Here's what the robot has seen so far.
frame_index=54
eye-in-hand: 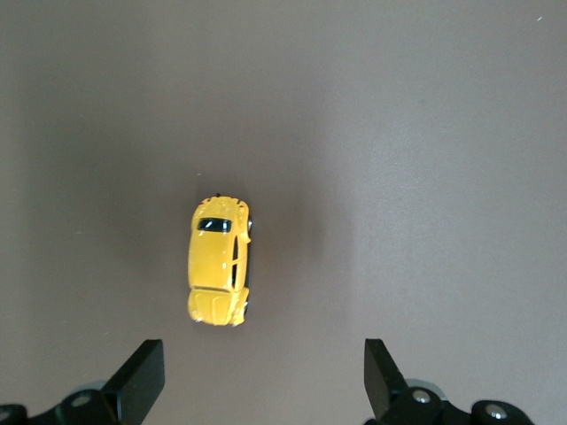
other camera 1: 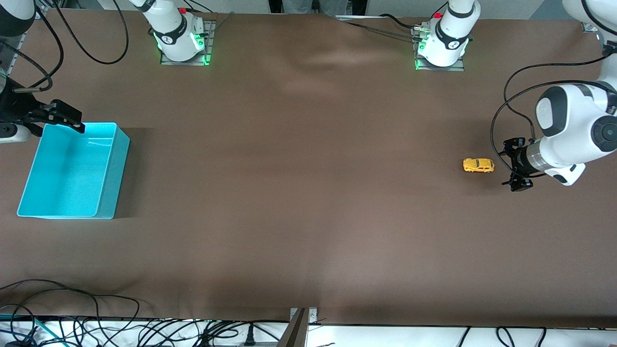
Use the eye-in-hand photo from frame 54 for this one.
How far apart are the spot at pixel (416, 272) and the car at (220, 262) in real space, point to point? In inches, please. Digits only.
6.1
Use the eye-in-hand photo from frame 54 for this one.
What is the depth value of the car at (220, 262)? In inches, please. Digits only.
10.0
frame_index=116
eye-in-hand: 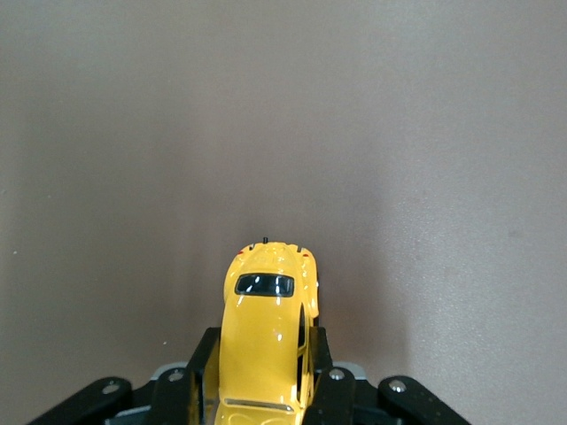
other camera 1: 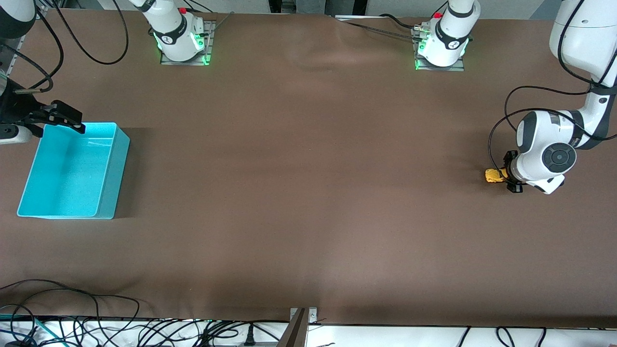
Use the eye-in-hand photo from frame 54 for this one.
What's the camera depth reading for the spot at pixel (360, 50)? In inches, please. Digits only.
10.4
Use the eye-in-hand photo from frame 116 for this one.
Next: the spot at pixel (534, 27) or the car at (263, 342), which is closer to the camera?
car at (263, 342)
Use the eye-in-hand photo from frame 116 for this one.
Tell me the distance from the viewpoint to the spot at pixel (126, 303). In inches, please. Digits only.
7.7
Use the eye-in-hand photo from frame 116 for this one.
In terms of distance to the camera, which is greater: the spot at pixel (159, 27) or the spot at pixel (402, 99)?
spot at pixel (159, 27)
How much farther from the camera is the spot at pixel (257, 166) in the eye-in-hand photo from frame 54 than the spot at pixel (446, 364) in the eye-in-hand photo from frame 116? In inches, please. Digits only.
4.9
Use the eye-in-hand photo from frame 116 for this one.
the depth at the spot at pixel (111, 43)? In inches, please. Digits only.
8.8
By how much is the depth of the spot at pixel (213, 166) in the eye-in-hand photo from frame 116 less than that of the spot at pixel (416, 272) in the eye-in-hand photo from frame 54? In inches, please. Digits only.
3.1
